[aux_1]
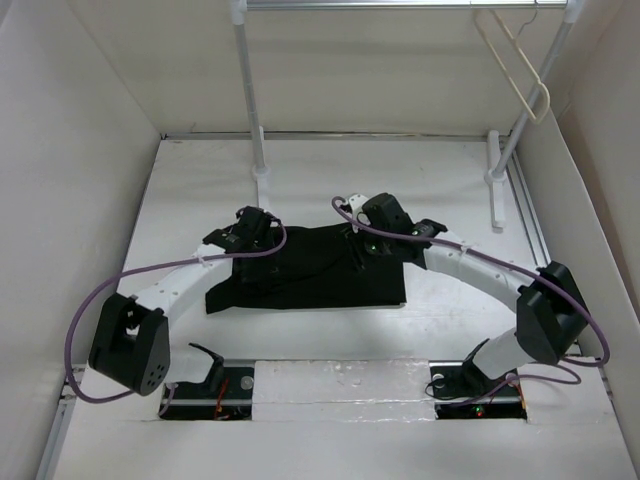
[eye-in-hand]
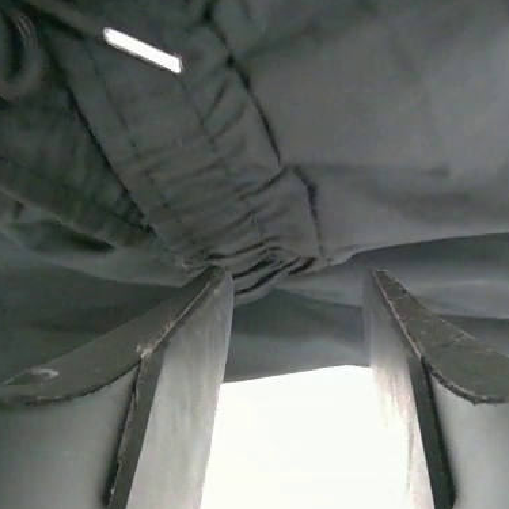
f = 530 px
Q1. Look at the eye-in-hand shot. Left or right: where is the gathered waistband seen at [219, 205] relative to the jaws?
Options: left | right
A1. left

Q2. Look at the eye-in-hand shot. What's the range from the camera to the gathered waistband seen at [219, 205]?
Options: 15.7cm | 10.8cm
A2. 15.7cm

